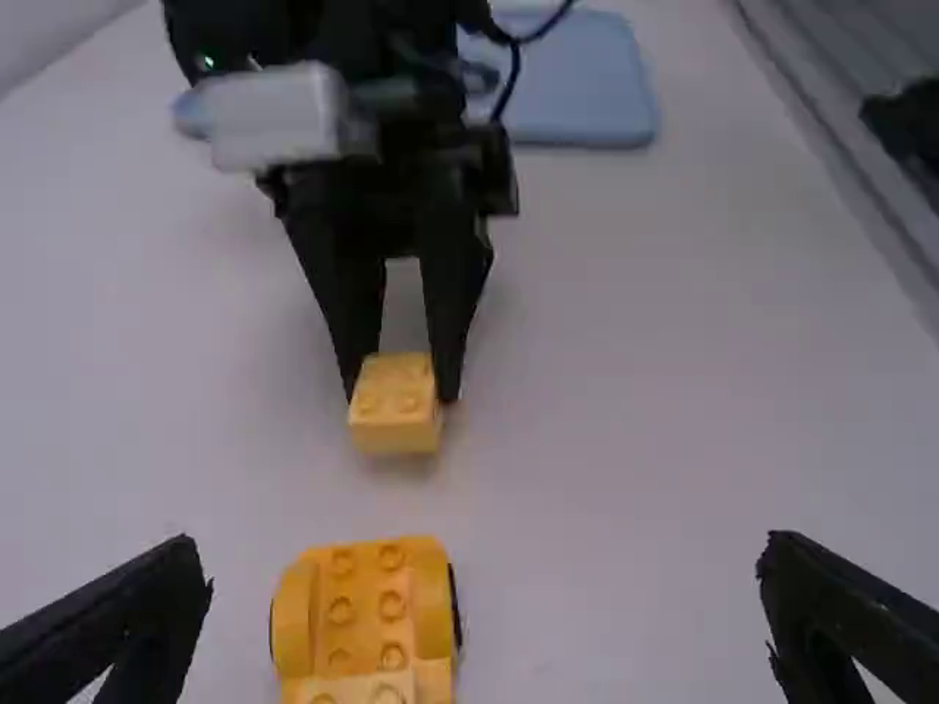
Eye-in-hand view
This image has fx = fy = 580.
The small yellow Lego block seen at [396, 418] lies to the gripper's left.
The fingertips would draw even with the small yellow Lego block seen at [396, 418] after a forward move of 11.4 cm.
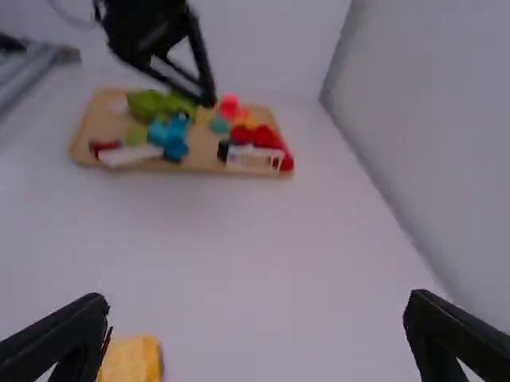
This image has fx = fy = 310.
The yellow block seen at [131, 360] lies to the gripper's left.
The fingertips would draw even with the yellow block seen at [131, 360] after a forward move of 9.9 cm.
